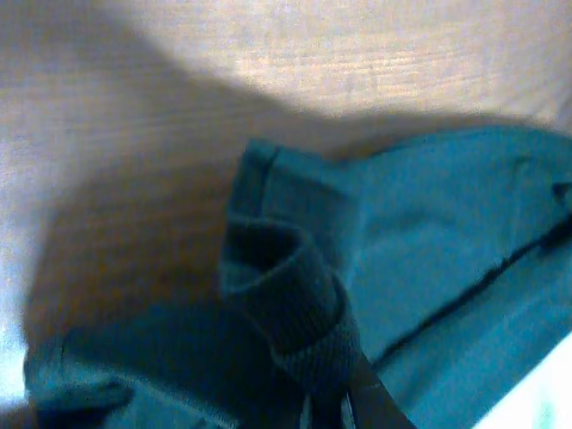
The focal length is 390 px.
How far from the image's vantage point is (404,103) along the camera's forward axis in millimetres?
298

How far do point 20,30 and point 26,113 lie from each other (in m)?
0.04

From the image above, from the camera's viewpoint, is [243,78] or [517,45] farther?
[517,45]

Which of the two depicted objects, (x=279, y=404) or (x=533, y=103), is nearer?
(x=279, y=404)

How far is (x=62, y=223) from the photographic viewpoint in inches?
7.86

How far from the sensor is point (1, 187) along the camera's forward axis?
0.19 m

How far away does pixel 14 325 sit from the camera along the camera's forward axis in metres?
0.19

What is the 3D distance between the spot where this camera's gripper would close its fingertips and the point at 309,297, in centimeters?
2.3

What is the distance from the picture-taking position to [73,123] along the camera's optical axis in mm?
199

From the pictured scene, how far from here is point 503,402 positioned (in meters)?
0.38

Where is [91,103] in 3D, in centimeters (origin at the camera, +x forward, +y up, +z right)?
(20.2, 5.5, -9.6)

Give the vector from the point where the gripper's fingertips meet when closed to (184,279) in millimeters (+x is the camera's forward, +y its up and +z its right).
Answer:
(133, -3, -66)

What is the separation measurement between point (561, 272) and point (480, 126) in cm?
18.0

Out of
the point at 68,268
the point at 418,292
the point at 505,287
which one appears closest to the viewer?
the point at 68,268

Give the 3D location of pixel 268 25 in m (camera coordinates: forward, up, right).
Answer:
(0.243, 0.118, -0.010)

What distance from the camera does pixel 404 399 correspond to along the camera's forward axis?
0.29 m

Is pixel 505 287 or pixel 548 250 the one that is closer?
pixel 505 287

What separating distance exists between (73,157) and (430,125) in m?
0.26

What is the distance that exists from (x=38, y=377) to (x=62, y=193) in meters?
0.09

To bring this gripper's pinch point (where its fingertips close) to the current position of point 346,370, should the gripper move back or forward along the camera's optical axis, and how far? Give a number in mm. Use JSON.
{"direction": "back", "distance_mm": 22}

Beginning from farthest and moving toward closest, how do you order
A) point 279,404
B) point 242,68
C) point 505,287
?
point 505,287 → point 242,68 → point 279,404

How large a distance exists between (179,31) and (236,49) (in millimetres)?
33

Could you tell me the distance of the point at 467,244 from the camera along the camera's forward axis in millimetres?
330

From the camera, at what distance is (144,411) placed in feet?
0.69

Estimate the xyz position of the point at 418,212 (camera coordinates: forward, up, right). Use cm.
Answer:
(29.8, 0.1, 10.6)

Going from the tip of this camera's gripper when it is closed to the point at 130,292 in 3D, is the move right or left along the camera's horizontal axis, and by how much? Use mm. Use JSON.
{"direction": "left", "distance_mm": 91}

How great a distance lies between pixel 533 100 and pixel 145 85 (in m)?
0.38
